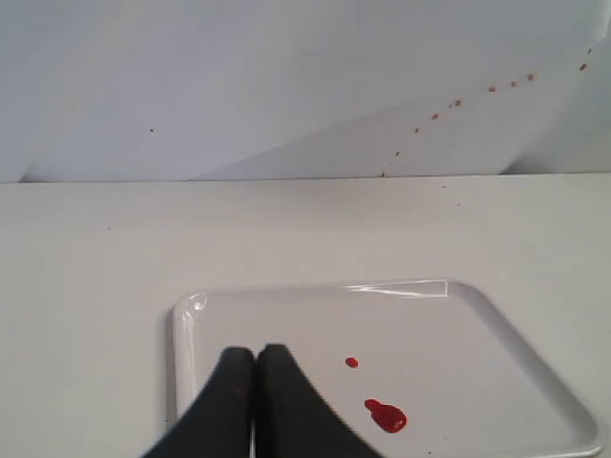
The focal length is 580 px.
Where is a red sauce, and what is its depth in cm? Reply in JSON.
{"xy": [390, 418], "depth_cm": 36.4}
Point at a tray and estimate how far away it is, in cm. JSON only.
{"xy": [434, 352], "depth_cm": 42.0}
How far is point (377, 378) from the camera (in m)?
0.395
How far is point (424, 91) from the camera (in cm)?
65.7
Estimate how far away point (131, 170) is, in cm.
67.0
